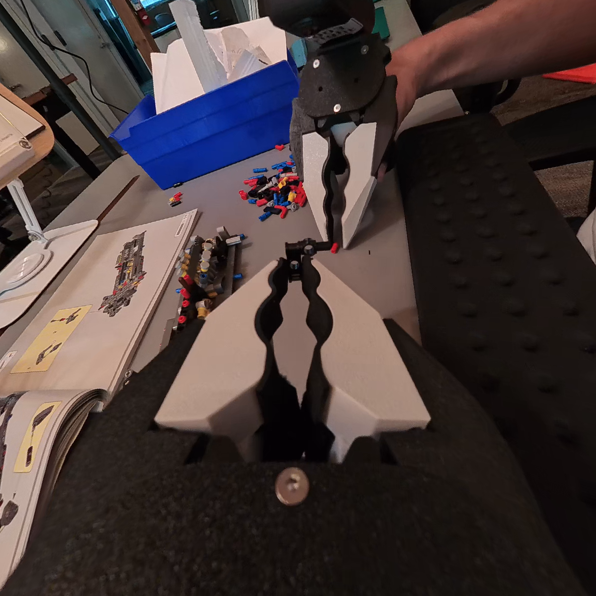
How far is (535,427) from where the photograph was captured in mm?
125

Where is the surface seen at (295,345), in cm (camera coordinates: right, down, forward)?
(-0.3, 3.6, 21.2)

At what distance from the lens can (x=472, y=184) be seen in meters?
0.23

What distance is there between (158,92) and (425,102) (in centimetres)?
46.4

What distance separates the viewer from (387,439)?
6.2 cm

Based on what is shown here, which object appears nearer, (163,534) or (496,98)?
(163,534)

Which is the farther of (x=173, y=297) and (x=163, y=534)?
(x=173, y=297)

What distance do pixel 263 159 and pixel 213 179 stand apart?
0.09 m

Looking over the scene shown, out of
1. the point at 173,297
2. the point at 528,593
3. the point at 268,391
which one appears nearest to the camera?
the point at 528,593

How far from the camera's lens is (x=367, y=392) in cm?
7.2

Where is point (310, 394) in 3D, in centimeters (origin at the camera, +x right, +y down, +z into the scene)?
(0.8, 6.3, 18.1)

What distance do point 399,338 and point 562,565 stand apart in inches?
2.12

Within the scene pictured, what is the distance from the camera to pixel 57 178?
359.6 cm

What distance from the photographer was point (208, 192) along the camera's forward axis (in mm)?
422

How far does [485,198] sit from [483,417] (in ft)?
0.69

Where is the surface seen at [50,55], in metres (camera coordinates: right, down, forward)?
(-3.196, -3.126, 3.476)

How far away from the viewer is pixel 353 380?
75mm

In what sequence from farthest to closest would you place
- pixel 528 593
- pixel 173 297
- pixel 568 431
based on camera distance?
pixel 173 297 → pixel 568 431 → pixel 528 593

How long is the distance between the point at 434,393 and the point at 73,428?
0.827 feet

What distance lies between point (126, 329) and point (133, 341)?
0.91 inches

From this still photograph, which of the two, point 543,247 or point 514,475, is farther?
point 543,247

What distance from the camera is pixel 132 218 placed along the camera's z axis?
451 mm

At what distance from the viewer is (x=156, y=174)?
18.03 inches
